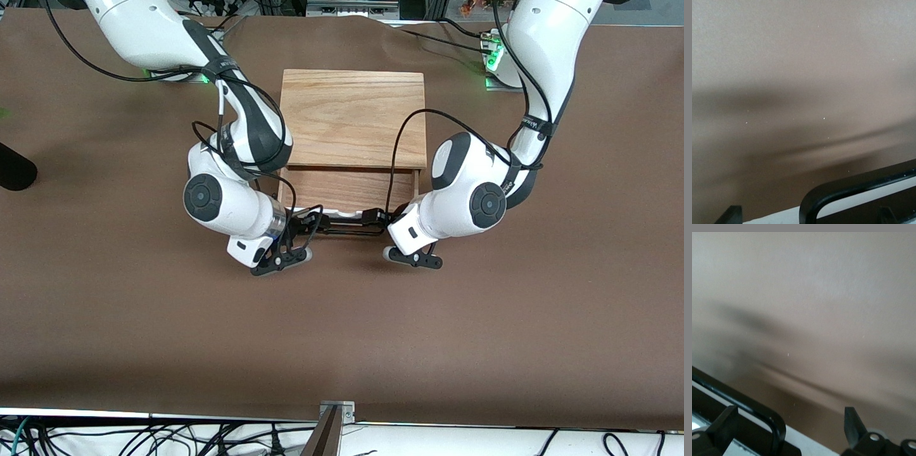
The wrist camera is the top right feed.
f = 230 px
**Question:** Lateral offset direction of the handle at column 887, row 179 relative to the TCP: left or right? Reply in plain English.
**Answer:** To bring the tool in line with the handle at column 887, row 179, nudge it right.

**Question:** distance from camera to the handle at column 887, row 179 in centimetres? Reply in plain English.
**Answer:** In this image, the depth of the handle at column 887, row 179 is roughly 16.5 cm.

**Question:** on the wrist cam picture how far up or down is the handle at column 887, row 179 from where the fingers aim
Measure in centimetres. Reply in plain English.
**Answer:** In the end effector frame, the vertical misalignment between the approach axis and the handle at column 887, row 179 is 2.3 cm up.

